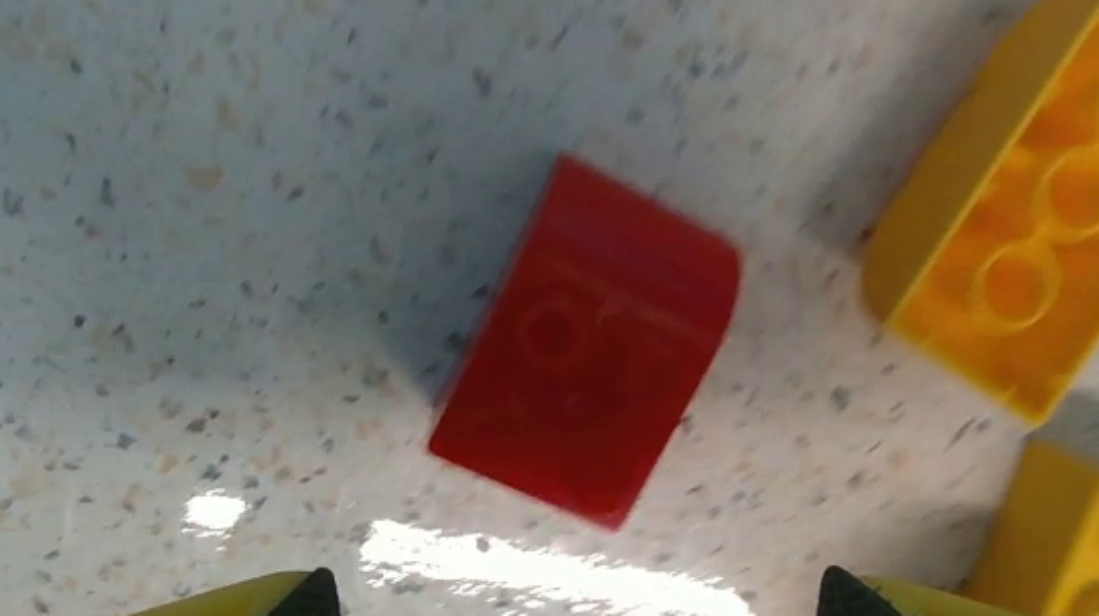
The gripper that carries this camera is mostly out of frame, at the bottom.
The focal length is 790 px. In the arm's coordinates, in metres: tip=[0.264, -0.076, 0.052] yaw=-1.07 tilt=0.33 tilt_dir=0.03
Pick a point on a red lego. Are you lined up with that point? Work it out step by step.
Red lego: pixel (591, 357)
Where the gripper would land: (555, 528)
Offset right in the image ≈ 0.004 m
Offset up in the image ≈ 0.026 m
Image right, in the arm's axes = (cos(yaw), sin(yaw)) = (cos(-1.07), sin(-1.07)) = (0.480, -0.877)
Image up, in the arm's axes = (-sin(yaw), cos(yaw)) = (0.877, 0.480)
Move = offset right × image right + offset up × image up = 0.004 × (0.480, -0.877) + 0.026 × (0.877, 0.480) = (0.025, 0.009) m
Target = tip + move = (0.264, -0.076) + (0.025, 0.009) = (0.289, -0.067) m
Length of the move = √(0.025² + 0.009²) = 0.027 m
Lined up (within 0.02 m)? 0.027 ≥ 0.02, so no
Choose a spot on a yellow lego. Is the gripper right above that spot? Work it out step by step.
Yellow lego: pixel (1059, 179)
Where the gripper would land: (555, 528)
Offset right in the image ≈ 0.072 m
Offset up in the image ≈ 0.051 m
Image right, in the arm's axes = (cos(yaw), sin(yaw)) = (cos(-1.07), sin(-1.07)) = (0.480, -0.877)
Image up, in the arm's axes = (-sin(yaw), cos(yaw)) = (0.877, 0.480)
Move = offset right × image right + offset up × image up = 0.072 × (0.480, -0.877) + 0.051 × (0.877, 0.480) = (0.079, -0.039) m
Target = tip + move = (0.264, -0.076) + (0.079, -0.039) = (0.343, -0.115) m
Length of the move = √(0.079² + (-0.039)²) = 0.088 m
Lined up (within 0.02 m)? 0.088 ≥ 0.02, so no
